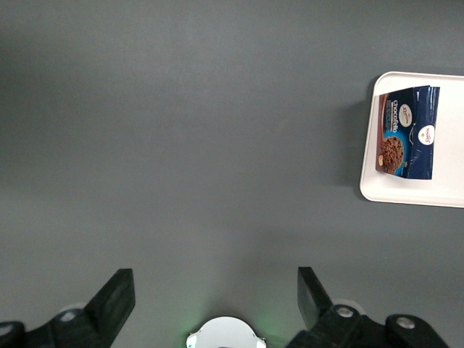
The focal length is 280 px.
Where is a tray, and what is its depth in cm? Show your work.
Location: (407, 190)
Endpoints: (411, 204), (420, 73)
Size in pixels = √((420 - 411)² + (204 - 73)²) = 131 px
Real size ≈ 25.9 cm
Depth = focal length · real size / size in pixels = 280 · 25.9 / 131 = 55.4 cm
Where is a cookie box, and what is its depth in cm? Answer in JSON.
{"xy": [408, 132], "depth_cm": 45.4}
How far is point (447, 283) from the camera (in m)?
0.622
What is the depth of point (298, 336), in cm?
8.5
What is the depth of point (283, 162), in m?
0.580
